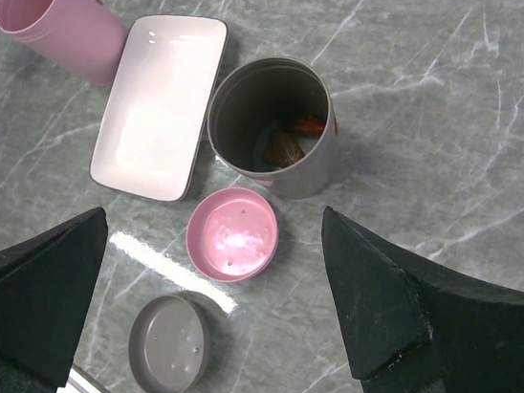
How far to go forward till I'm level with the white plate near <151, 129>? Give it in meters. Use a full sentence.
The forward offset of the white plate near <151, 129> from the gripper's fingertips along the tool axis is 0.292m.
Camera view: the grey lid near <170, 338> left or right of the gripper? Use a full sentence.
The side of the gripper that the grey lid near <170, 338> is on is the left.
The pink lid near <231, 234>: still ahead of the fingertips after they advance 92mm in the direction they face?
Yes.
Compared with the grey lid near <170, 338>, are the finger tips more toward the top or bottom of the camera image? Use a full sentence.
The finger tips are nearer the top of the camera image than the grey lid near <170, 338>.
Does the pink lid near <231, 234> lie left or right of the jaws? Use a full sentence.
Aligning the TCP with the pink lid near <231, 234> requires a shift to the right.
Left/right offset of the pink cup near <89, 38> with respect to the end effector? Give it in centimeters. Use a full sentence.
The left/right gap between the gripper fingers and the pink cup near <89, 38> measures 17.5cm left.
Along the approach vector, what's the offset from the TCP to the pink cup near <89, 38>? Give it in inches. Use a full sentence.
Looking down the gripper's axis, the fingertips are behind the pink cup near <89, 38> by 14.3in.
